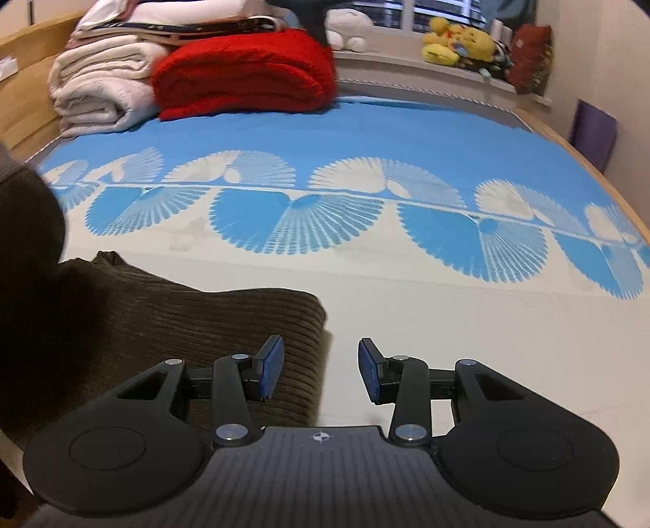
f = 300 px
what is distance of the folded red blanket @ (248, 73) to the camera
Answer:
66.3 centimeters, roughly.
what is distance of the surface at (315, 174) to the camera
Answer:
51.3 centimeters, roughly.
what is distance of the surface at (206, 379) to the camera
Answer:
8.8 centimeters, roughly.
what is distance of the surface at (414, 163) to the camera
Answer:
55.4 centimeters, roughly.
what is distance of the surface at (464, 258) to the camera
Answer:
36.9 centimeters, roughly.
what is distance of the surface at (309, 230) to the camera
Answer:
40.0 centimeters, roughly.
